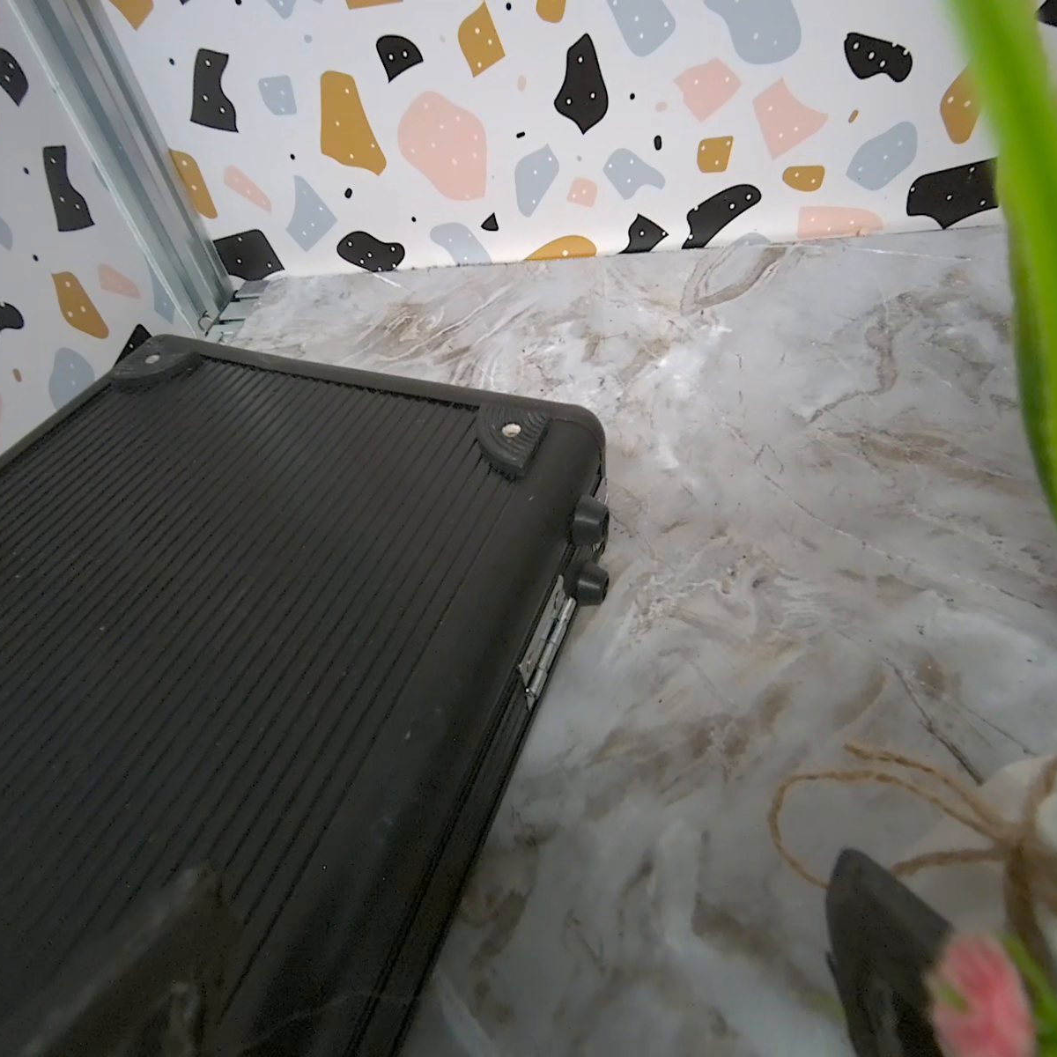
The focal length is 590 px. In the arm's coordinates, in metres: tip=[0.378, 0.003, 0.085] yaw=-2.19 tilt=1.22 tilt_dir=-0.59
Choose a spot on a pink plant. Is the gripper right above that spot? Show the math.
Pink plant: at (981, 1010)
Going straight down, the gripper lands at: (557, 975)
Error right in the image ~ 0.051 m
Error up in the image ~ -0.019 m
Image right, in the arm's axes = (cos(yaw), sin(yaw)) = (cos(-2.19), sin(-2.19)) = (-0.580, -0.814)
Image up, in the arm's axes = (-sin(yaw), cos(yaw)) = (0.814, -0.580)
Move = error right * image right + error up * image up = 0.051 * (-0.580, -0.814) + (-0.019) * (0.814, -0.580) = (-0.045, -0.030) m
Goal = tip + move = (0.378, 0.003) + (-0.045, -0.030) = (0.333, -0.027) m
Length of the move = sqrt((-0.045)**2 + (-0.030)**2) = 0.054 m
Lined up (within 0.02 m)? 0.054 >= 0.02, so no
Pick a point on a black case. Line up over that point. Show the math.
Black case: at (100, 776)
Going straight down, the gripper lands at: (557, 975)
Error right in the image ~ -0.099 m
Error up in the image ~ 0.028 m
Image right, in the arm's axes = (cos(yaw), sin(yaw)) = (cos(-2.19), sin(-2.19)) = (-0.580, -0.814)
Image up, in the arm's axes = (-sin(yaw), cos(yaw)) = (0.814, -0.580)
Move = error right * image right + error up * image up = -0.099 * (-0.580, -0.814) + 0.028 * (0.814, -0.580) = (0.080, 0.064) m
Goal = tip + move = (0.378, 0.003) + (0.080, 0.064) = (0.458, 0.067) m
Length of the move = sqrt(0.080**2 + 0.064**2) = 0.102 m
Lined up to begin with (within 0.02 m)? 0.102 >= 0.02, so no
